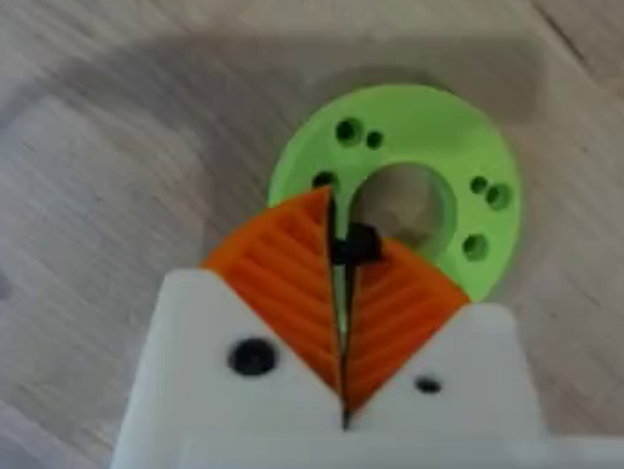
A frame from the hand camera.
How far away does the green disc @ (398, 201) sit from the point where this was shot? (Unit: mm)
Roughly 235 millimetres.
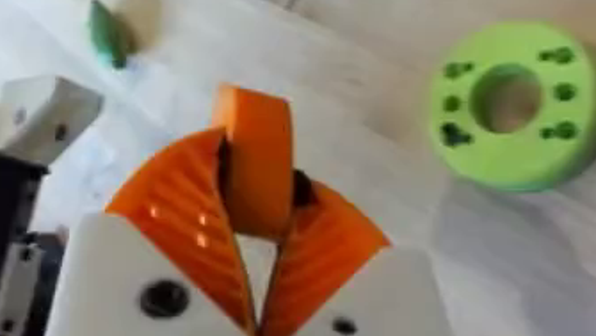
How far away does the green vegetable @ (109, 31) sit from the point where this was shot? (Unit: mm)
Roughly 576 millimetres.
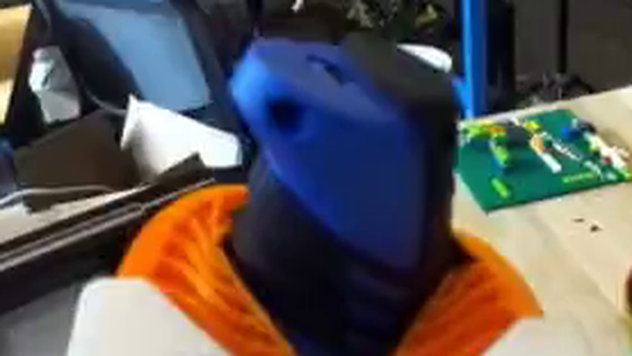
How far away does the handle @ (338, 197) sit from the point where this was shot? (Unit: mm)
Roughly 164 millimetres.
